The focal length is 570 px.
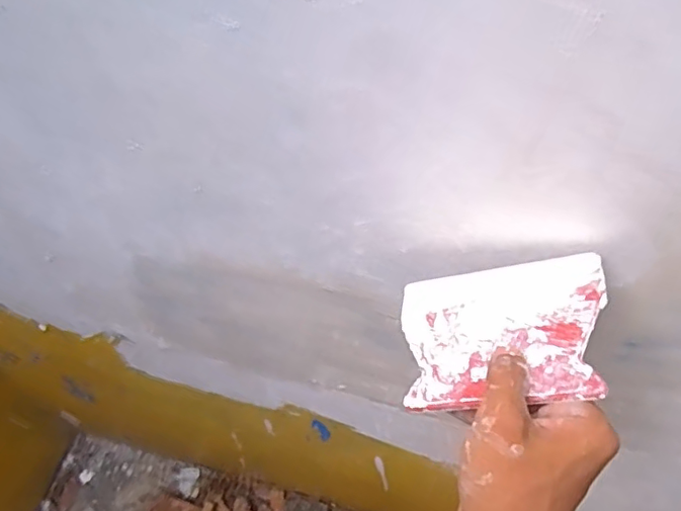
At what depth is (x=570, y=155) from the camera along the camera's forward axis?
12.52 inches

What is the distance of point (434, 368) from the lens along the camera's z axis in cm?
34.6

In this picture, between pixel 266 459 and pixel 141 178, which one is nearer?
pixel 141 178

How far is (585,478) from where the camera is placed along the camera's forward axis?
11.09 inches

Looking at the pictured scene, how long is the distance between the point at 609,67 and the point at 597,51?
11 millimetres

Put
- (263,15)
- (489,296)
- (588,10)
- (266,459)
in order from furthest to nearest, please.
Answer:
(266,459) → (489,296) → (263,15) → (588,10)

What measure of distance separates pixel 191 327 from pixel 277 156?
1.121ft

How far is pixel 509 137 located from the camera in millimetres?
316

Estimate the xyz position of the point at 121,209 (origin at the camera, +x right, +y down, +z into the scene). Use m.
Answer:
(-0.187, -0.039, 0.477)

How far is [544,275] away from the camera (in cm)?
36.4

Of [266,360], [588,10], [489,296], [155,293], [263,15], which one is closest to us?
[588,10]

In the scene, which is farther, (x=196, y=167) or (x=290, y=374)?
(x=290, y=374)

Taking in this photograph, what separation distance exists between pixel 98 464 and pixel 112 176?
3.917ft

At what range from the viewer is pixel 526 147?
12.56 inches

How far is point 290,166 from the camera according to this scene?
1.261 feet

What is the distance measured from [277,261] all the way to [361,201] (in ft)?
0.416

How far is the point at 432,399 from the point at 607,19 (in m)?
0.211

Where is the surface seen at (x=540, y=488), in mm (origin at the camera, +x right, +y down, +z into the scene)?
(94, 110, 270)

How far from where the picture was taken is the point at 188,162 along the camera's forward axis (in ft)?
1.364

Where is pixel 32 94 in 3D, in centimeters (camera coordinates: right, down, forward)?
(-21.8, -11.4, 39.4)

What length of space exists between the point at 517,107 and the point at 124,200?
1.046ft

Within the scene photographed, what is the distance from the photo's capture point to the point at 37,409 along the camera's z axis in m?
1.198

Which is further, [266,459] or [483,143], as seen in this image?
[266,459]
